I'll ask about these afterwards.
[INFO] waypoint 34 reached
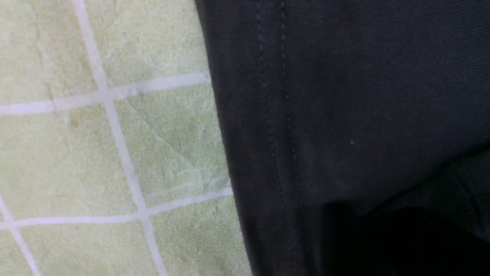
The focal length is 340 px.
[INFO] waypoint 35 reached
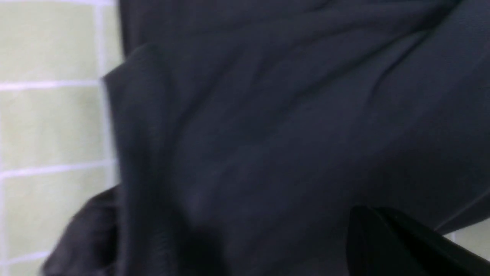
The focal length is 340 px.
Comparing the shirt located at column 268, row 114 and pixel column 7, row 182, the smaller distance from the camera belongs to pixel column 7, row 182.
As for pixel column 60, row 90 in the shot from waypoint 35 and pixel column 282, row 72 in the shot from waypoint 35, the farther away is pixel column 282, row 72 in the shot from waypoint 35.
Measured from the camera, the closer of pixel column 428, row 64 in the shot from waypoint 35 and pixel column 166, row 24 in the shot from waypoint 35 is pixel column 166, row 24 in the shot from waypoint 35.
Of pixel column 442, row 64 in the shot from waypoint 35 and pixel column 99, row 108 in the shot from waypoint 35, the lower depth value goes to pixel column 99, row 108 in the shot from waypoint 35.
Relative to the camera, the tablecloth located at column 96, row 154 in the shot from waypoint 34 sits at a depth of 11 cm.
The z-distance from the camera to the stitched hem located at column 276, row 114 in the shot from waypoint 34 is 10 cm.
